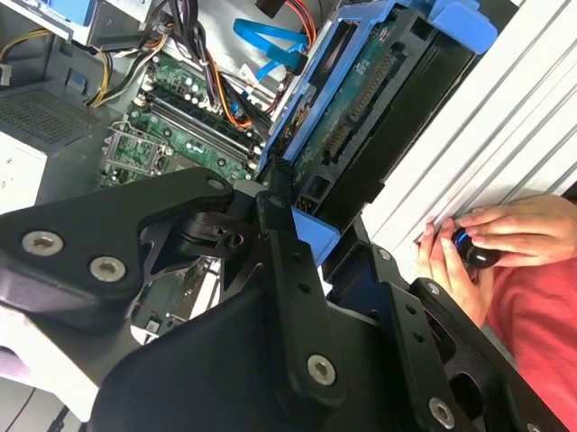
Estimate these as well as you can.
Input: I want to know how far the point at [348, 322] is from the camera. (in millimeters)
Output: 87 mm
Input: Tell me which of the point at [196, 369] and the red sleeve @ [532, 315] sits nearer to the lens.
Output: the point at [196, 369]
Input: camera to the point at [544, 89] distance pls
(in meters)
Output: 0.416 m
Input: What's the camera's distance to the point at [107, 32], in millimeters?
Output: 287 mm
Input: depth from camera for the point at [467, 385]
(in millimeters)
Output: 96 mm
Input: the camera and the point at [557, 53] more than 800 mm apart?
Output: no
